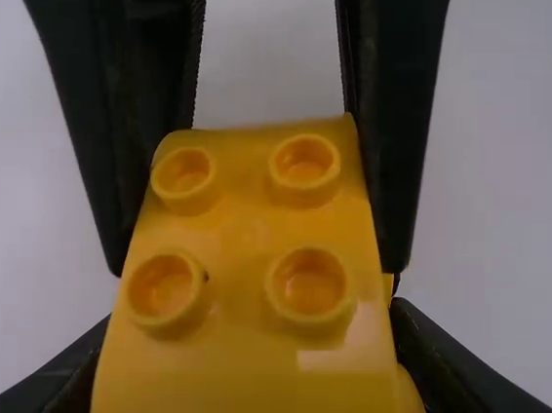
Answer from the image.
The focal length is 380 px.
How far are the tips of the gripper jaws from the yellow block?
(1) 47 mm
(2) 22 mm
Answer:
1
